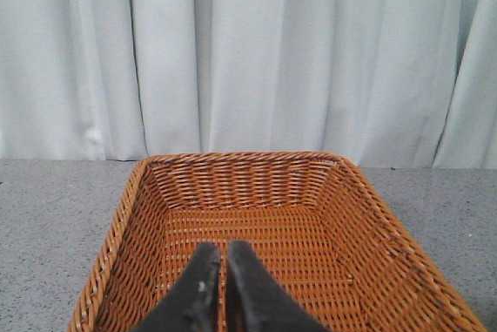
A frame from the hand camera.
**Question:** Is the brown basket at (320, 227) left or right of the robot hand?
**Answer:** Right

**Question:** How far away along the pointing direction is the brown basket from the gripper fingertips? A rough figure will do.
**Answer:** Roughly 304 mm

